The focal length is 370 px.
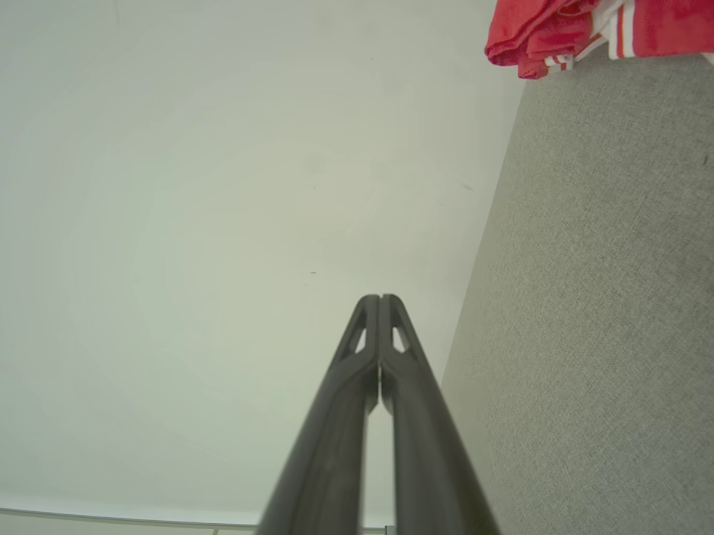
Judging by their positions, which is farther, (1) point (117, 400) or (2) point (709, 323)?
(1) point (117, 400)

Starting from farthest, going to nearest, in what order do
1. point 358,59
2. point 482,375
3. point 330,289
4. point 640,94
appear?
point 330,289, point 358,59, point 482,375, point 640,94

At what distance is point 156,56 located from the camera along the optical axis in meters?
0.531

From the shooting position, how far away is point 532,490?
25.4 cm

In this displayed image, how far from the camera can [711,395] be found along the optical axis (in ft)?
0.436

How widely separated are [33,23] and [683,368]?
78.8 centimetres

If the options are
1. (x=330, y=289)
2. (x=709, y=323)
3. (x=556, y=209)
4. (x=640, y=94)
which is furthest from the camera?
(x=330, y=289)

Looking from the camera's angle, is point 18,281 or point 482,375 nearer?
point 482,375

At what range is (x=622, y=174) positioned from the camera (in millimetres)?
208

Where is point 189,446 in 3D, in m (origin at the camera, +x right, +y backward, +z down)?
(-0.388, -0.851, 0.414)

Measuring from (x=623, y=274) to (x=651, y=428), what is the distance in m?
0.083

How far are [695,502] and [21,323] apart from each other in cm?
103.2

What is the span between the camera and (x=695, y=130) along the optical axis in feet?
0.525

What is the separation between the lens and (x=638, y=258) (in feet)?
0.601

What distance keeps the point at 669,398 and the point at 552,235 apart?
0.160 m

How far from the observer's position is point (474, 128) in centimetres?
51.1

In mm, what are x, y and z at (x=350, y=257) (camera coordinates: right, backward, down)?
(-10, -622, -16)

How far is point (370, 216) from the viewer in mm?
588

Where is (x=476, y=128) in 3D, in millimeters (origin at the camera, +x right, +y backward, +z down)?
(166, -512, -193)

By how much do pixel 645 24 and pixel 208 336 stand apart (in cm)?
73.1

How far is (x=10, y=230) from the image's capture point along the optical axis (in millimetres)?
674

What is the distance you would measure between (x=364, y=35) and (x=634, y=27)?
14.95 inches

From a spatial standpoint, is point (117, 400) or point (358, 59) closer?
point (358, 59)
